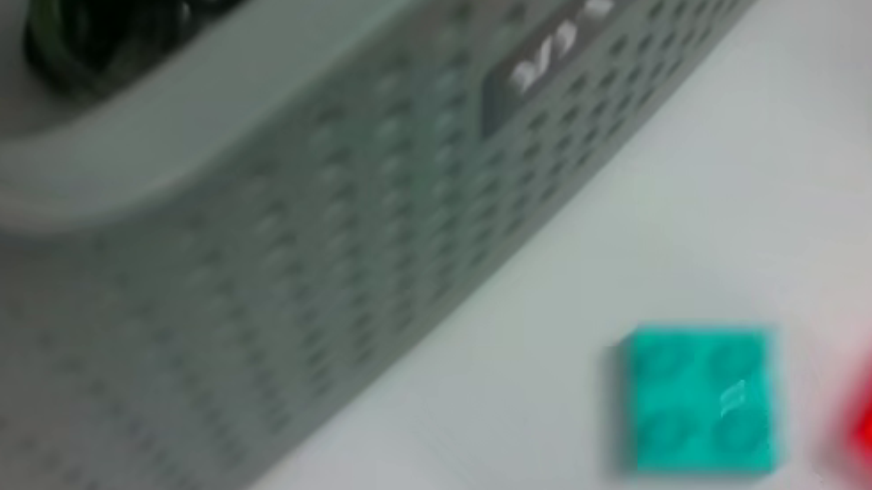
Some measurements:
Prompt: Someone directly behind the camera, looking where it looks, wants to face the teal block seen at column 698, row 400. Should they turn left or right?
Response: Right

Prompt: To put the teal block seen at column 698, row 400 at the image centre by sliding the object itself, should it move right or left?
Response: Left

